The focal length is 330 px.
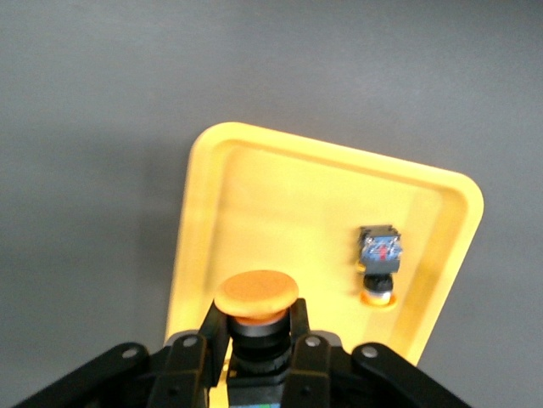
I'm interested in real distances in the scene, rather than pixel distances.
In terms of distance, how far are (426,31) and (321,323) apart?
303 millimetres

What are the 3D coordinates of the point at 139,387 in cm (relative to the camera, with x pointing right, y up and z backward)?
(-4.3, -5.9, -10.5)

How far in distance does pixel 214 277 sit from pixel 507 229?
30.4cm

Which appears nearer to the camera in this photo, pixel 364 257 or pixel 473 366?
pixel 364 257

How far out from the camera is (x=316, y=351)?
0.368ft

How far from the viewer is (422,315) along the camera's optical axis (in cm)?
33.3

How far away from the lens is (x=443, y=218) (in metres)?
0.319

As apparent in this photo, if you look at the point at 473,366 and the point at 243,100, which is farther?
the point at 473,366

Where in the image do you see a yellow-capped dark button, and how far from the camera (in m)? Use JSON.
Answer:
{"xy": [256, 293], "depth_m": 0.146}

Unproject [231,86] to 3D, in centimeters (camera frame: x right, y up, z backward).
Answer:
(-3.8, 10.7, -29.4)

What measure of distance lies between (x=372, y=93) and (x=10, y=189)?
36.6 cm

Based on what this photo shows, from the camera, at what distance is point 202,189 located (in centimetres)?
29.9

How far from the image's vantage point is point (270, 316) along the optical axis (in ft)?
0.462

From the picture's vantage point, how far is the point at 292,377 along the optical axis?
0.092 metres

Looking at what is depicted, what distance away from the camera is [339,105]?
297 mm

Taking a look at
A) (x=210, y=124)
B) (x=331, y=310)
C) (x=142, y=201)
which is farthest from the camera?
(x=331, y=310)

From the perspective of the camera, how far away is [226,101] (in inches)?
11.74

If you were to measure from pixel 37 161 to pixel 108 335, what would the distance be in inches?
8.16
